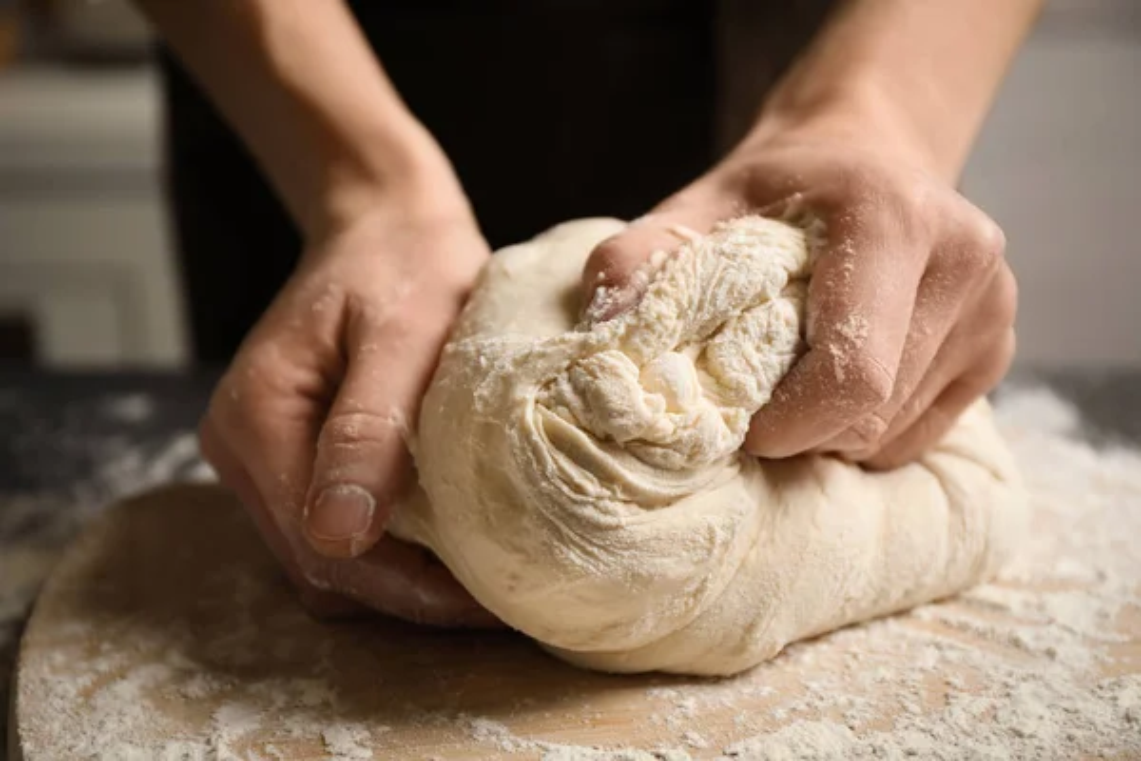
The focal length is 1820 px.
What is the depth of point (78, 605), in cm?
72.4
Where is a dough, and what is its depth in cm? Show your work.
Location: (666, 468)
Opposite edges: (426, 394), (1003, 560)
Size in the image = sqrt((1003 - 426)^2 + (560 - 394)^2) = 600 px
True size: about 21.0 cm
Depth = focal length * true size / size in the image = 1820 * 21.0 / 600 = 63.7 cm
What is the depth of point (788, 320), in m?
0.640
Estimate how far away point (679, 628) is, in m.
0.644
